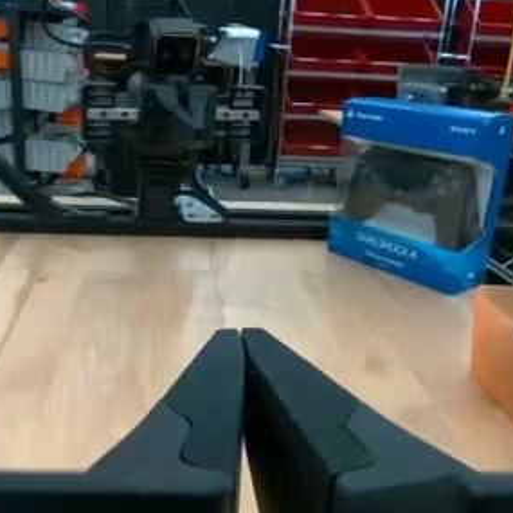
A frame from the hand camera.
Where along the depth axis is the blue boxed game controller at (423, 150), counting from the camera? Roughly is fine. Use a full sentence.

The distance from the camera to the blue boxed game controller at (423, 150) is 23 inches.

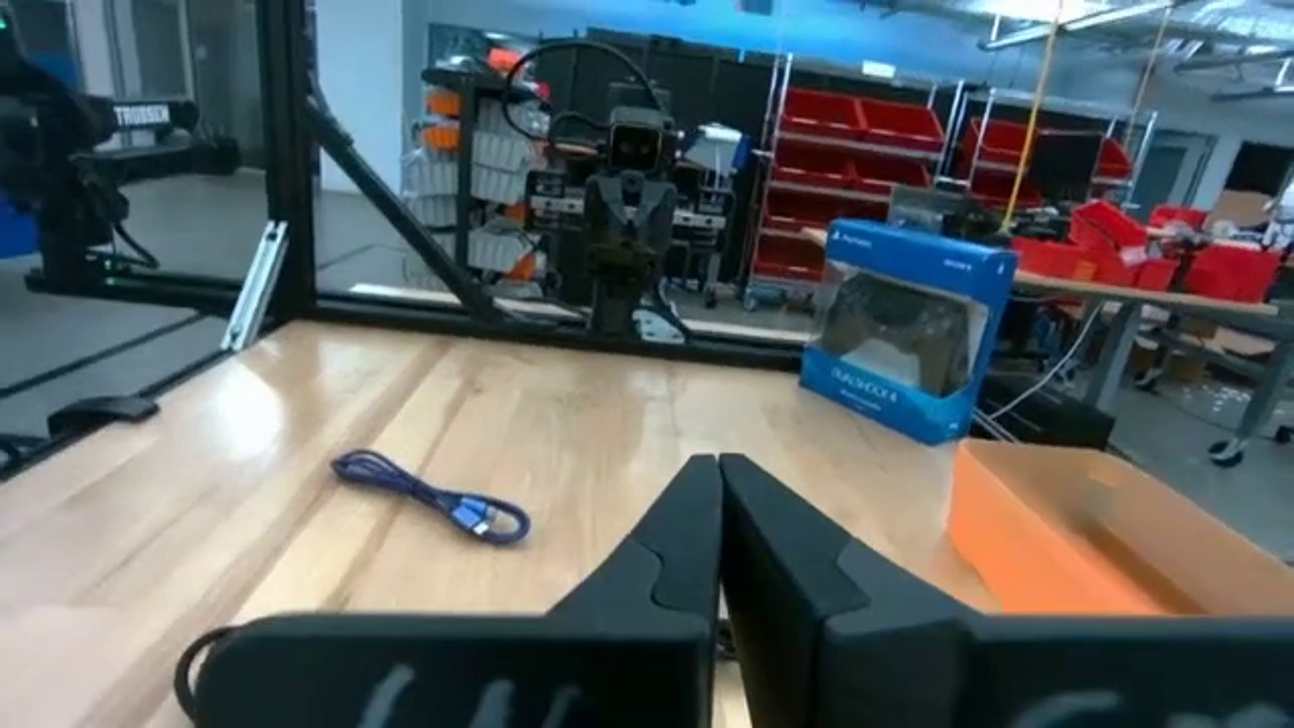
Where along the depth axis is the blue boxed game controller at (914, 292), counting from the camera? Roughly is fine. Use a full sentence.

The distance from the camera to the blue boxed game controller at (914, 292) is 24 inches.

